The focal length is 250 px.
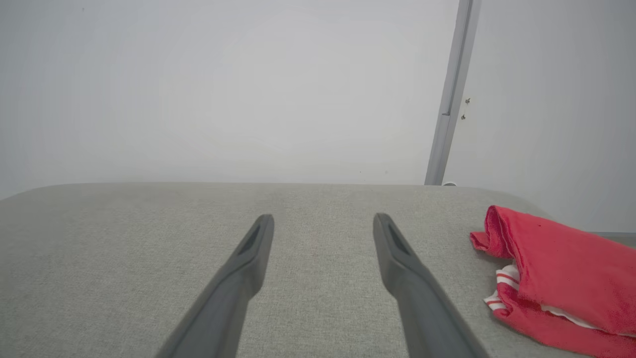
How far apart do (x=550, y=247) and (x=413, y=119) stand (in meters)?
0.40

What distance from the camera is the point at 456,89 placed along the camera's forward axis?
23.37 inches

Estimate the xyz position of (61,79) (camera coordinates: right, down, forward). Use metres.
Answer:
(-0.625, -0.242, 0.578)

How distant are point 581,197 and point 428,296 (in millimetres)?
979

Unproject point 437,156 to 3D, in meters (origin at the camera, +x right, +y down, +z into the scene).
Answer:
(0.319, -0.057, 0.661)

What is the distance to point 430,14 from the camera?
49.0 centimetres

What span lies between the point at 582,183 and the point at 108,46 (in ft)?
4.18

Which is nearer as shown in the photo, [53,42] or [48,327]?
[48,327]

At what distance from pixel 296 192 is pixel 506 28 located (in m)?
0.59

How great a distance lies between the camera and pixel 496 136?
0.65 m

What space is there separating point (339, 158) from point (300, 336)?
18.58 inches

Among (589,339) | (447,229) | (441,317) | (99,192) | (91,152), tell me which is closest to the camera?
(441,317)

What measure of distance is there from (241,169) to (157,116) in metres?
0.24

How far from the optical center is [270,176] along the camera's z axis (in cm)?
66.9

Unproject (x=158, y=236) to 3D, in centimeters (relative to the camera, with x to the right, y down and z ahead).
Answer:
(-21.4, 7.9, 33.2)

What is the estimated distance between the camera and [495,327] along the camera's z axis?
213 millimetres

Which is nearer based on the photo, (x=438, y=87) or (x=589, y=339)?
(x=589, y=339)

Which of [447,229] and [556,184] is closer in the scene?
[447,229]

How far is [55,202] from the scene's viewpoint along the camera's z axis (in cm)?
45.0

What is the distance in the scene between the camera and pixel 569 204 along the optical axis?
0.71m

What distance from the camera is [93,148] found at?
65.7 cm

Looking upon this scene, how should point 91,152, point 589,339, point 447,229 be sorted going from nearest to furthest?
point 589,339 < point 447,229 < point 91,152

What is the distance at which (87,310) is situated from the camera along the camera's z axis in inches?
9.32
